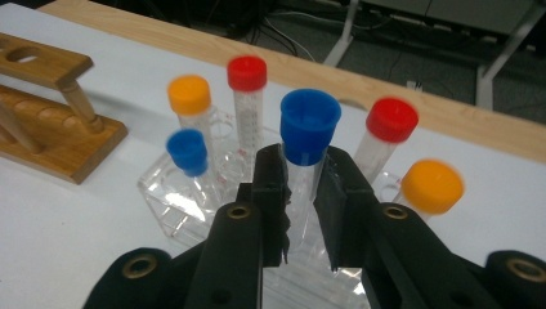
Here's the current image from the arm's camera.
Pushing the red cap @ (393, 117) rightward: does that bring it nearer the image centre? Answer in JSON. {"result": "no"}
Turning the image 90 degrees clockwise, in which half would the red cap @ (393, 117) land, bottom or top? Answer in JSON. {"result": "bottom"}
